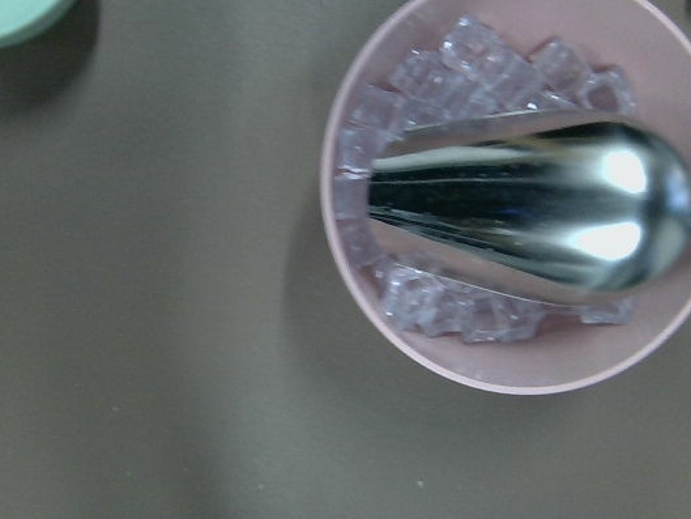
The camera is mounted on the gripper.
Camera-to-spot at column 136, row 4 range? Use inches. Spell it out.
fourteen inches
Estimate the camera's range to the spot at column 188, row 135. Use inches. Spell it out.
fourteen inches
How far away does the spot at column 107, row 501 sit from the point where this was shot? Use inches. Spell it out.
fourteen inches
